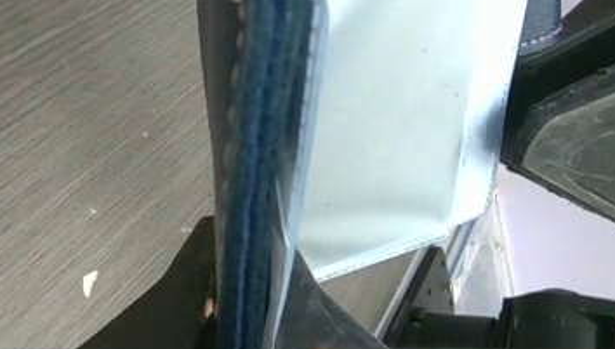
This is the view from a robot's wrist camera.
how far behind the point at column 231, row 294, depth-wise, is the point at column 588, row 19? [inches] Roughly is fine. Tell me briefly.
Roughly 5 inches farther from the camera.

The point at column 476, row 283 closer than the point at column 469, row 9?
no

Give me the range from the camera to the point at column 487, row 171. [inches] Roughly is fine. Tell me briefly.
Looks like 7 inches.

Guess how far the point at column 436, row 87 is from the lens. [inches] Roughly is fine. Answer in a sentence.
It's about 6 inches away.

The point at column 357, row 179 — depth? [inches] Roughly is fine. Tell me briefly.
Roughly 6 inches.

